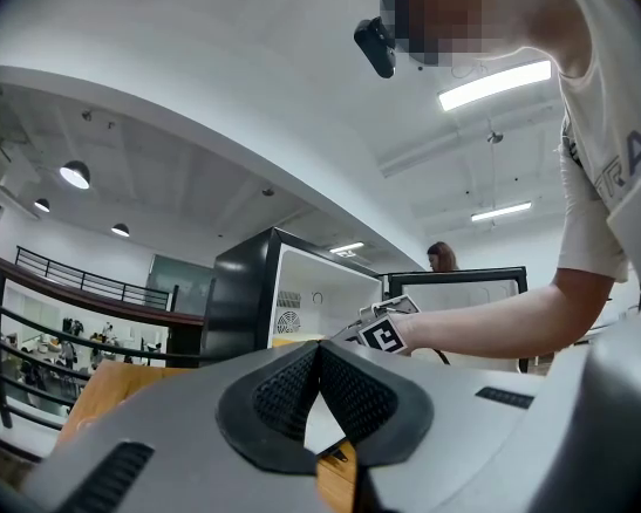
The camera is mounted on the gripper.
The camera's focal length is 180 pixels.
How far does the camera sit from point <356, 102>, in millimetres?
Roughly 1850mm
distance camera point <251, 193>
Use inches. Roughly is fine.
Roughly 117in
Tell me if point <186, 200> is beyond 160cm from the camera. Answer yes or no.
Yes
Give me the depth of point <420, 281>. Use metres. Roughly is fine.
Roughly 0.46m
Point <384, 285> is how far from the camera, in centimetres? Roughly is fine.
Roughly 51cm
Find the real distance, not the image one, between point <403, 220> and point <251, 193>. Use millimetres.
Roughly 2931mm
